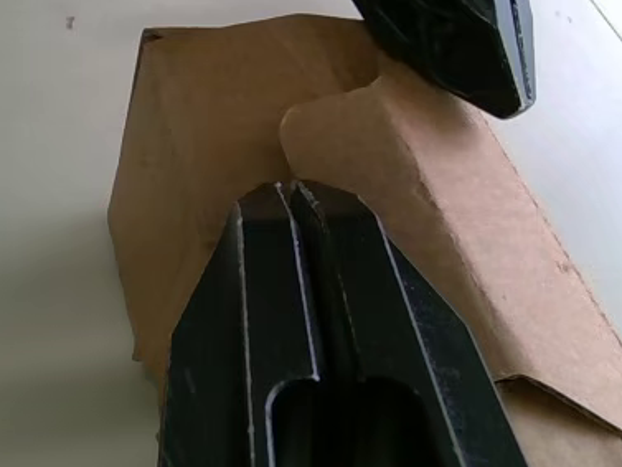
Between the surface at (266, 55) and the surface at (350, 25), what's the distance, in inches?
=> Just about 0.8 inches.
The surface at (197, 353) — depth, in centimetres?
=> Approximately 6.4 centimetres.
